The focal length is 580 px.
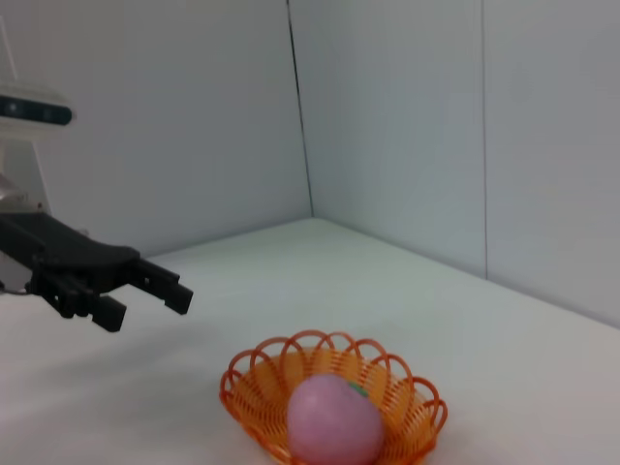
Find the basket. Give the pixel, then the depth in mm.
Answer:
(412, 406), 413 mm

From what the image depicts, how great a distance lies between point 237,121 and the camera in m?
0.901

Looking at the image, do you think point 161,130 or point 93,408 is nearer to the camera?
point 93,408

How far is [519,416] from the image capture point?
425 millimetres

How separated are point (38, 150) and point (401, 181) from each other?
47.8 cm

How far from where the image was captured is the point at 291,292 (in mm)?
687

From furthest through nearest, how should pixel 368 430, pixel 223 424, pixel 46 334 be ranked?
pixel 46 334
pixel 223 424
pixel 368 430

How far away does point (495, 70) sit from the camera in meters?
0.601

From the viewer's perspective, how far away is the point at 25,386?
54.7 centimetres

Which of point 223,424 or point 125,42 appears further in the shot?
point 125,42

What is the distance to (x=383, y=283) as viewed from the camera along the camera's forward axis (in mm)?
683

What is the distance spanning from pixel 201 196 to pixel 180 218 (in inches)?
1.84

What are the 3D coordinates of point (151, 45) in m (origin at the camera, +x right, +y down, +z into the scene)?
(-0.228, -0.262, 0.818)

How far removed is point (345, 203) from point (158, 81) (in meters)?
0.325

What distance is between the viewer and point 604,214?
0.531 meters

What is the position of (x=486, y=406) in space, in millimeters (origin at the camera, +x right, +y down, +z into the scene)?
(126, 128, 439)

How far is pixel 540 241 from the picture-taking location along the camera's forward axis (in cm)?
59.9

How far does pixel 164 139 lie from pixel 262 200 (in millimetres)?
183
